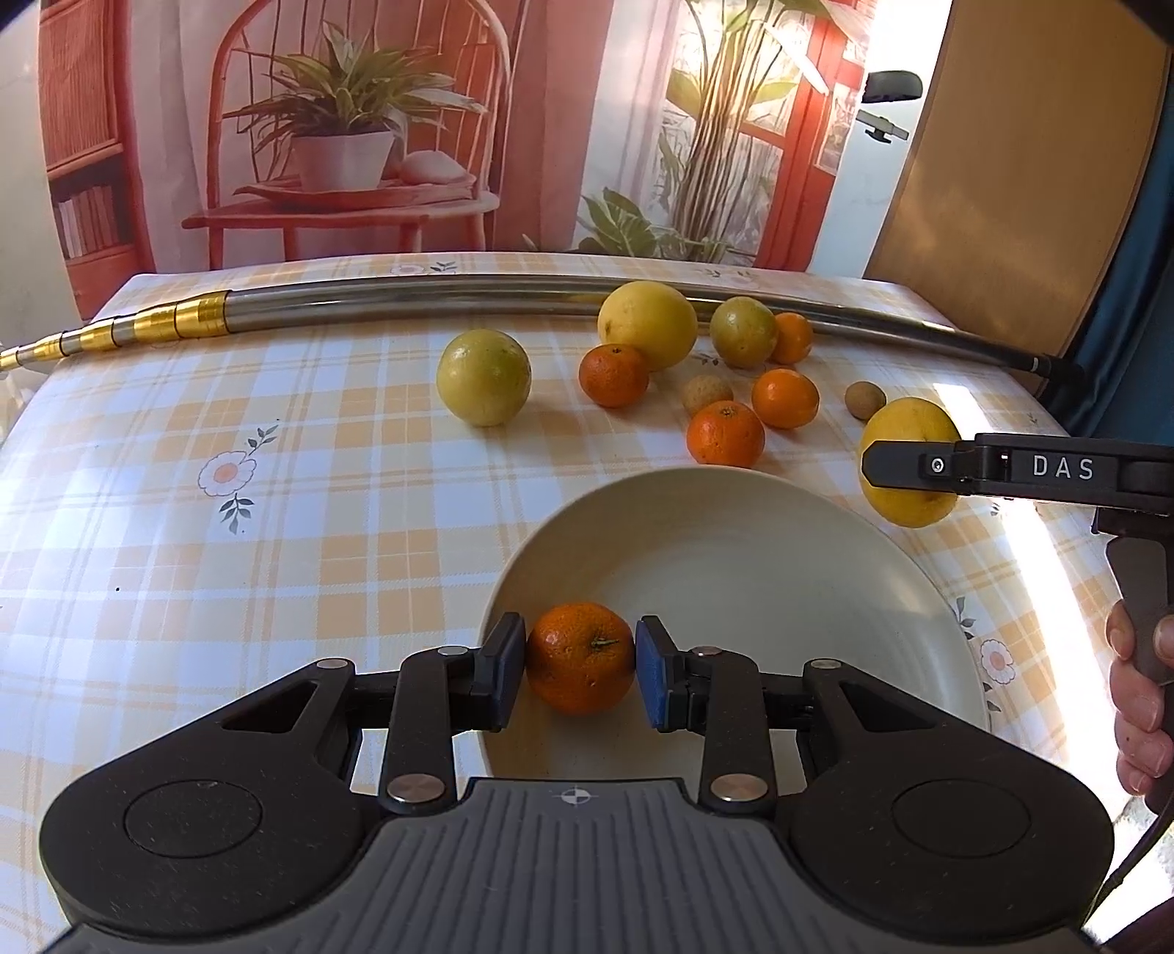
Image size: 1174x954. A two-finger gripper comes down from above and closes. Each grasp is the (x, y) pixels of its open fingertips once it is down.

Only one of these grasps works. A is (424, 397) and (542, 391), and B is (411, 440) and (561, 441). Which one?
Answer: A

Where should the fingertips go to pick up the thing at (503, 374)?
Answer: [[415, 398], [552, 398]]

